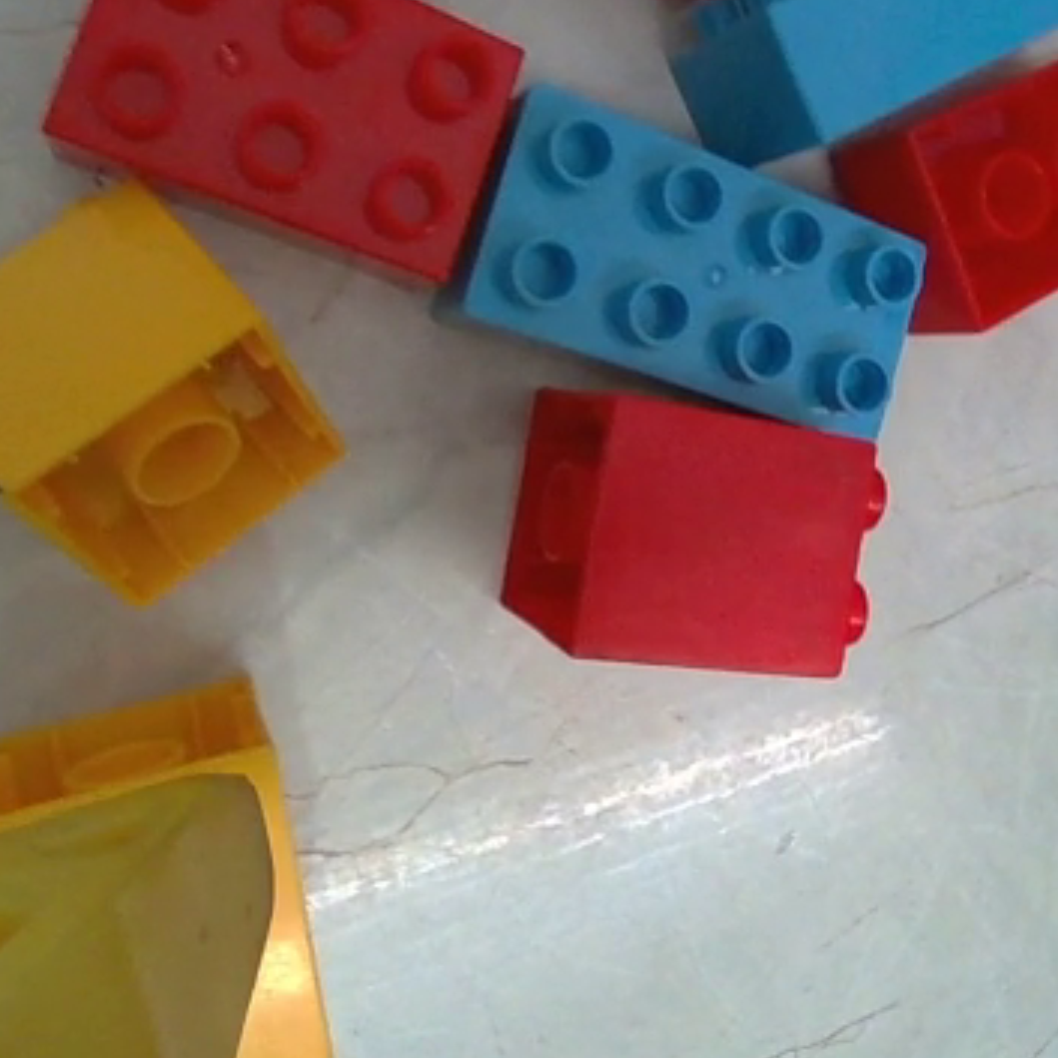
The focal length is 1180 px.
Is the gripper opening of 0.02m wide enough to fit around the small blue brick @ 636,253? No
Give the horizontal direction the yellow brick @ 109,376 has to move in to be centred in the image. right
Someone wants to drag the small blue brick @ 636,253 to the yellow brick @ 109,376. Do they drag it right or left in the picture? left
